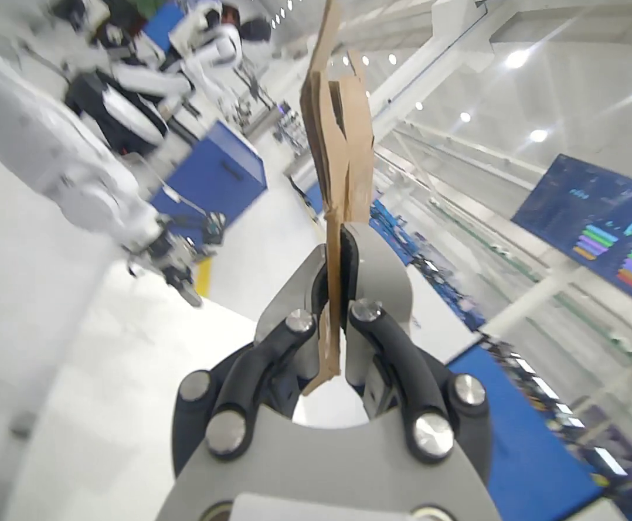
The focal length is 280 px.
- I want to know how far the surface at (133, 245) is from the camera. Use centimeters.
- 48 cm
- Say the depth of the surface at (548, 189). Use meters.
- 2.94 m
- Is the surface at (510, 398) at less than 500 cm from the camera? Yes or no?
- yes
